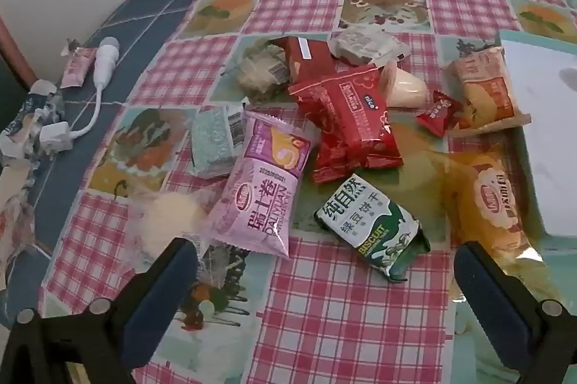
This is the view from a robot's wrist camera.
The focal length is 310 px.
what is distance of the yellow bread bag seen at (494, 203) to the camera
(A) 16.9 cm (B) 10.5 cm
A
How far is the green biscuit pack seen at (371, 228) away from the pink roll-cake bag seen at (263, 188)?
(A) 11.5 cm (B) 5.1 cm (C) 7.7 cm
C
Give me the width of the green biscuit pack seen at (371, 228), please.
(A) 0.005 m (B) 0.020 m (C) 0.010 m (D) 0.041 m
D
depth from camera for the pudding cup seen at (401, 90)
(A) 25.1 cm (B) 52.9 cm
A
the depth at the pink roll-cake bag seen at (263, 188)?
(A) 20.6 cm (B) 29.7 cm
A
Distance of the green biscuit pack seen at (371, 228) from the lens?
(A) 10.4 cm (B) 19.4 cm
B
